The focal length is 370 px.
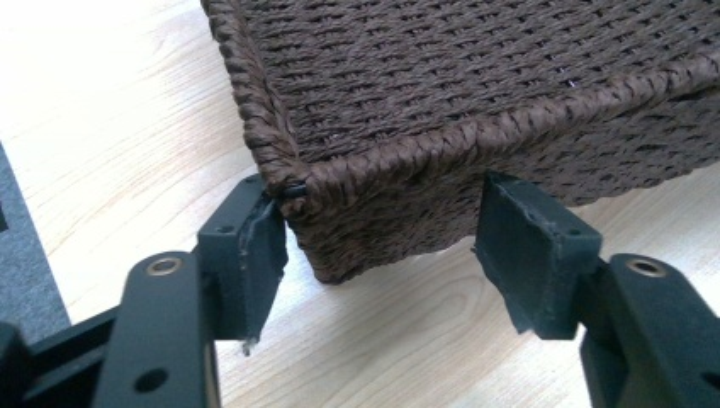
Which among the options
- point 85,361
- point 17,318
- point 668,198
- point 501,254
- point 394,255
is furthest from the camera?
point 17,318

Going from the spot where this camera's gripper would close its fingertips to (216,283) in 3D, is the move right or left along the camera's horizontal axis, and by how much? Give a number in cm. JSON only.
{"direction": "left", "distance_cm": 4.0}

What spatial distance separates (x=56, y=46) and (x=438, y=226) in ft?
0.880

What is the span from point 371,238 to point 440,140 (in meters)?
0.058

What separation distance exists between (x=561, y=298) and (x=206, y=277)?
0.244ft

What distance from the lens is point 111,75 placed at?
0.230 m

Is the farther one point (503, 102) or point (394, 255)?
point (503, 102)

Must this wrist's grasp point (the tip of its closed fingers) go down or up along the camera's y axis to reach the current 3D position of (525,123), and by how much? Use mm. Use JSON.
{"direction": "up", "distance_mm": 23}

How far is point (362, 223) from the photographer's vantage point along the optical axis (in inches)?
4.65

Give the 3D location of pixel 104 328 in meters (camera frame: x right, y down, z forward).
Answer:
(-0.046, 0.022, 0.065)

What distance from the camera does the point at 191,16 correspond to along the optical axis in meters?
0.248

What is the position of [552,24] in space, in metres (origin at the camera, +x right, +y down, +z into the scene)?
(0.127, -0.119, 0.242)

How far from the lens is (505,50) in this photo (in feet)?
0.761

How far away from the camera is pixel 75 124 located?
0.217 metres

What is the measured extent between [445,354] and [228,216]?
0.136 metres

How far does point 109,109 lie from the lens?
0.727 feet

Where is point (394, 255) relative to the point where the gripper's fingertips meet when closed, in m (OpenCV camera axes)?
(0.005, 0.021, 0.052)

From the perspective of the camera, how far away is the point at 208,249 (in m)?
0.076

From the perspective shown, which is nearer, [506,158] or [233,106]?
[506,158]

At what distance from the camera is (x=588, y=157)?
13.9 centimetres

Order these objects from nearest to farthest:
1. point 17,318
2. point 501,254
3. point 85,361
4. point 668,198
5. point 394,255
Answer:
1. point 85,361
2. point 501,254
3. point 394,255
4. point 668,198
5. point 17,318

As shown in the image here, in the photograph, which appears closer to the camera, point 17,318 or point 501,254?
point 501,254

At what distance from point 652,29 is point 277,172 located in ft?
0.918

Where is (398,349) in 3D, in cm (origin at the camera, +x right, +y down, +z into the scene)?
(1.8, 7.0, 17.6)

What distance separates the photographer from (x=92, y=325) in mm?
65

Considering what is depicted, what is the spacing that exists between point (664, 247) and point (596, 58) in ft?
0.385

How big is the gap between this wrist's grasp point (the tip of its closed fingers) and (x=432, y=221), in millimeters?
36
